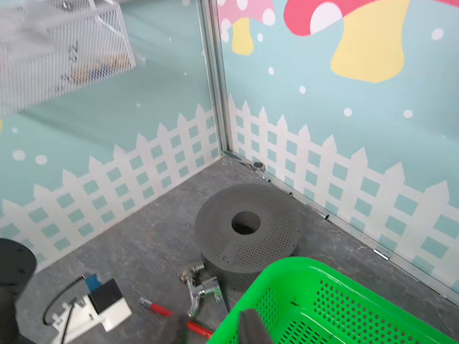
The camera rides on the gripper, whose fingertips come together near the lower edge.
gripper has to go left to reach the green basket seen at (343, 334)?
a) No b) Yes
a
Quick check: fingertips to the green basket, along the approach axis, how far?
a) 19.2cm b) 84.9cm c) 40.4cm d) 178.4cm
a
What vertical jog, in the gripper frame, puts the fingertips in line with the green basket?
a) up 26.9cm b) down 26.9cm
b
